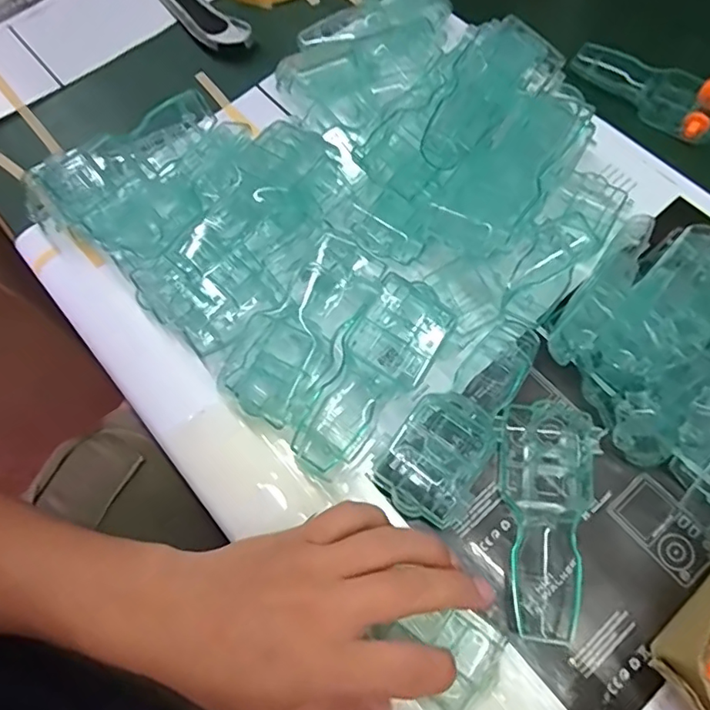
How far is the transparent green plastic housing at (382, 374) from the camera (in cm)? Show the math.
Edges: (432, 289), (302, 465)
True size ≈ 13.1 cm
Size in the image = sqrt((432 - 302)^2 + (465 - 289)^2) = 219 px
Focal length ≈ 540 px
Distance from the camera = focal length * true size / size in the image = 540 * 13.1 / 219 = 32.3 cm
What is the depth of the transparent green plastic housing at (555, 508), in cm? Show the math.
Edges: (557, 399), (526, 640)
True size ≈ 13.7 cm
Size in the image = sqrt((557 - 526)^2 + (640 - 399)^2) = 243 px
Distance from the camera = focal length * true size / size in the image = 540 * 13.7 / 243 = 30.4 cm
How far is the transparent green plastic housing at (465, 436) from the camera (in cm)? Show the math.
Edges: (531, 326), (402, 515)
True size ≈ 13.5 cm
Size in the image = sqrt((531 - 402)^2 + (515 - 326)^2) = 229 px
Distance from the camera = focal length * true size / size in the image = 540 * 13.5 / 229 = 31.8 cm
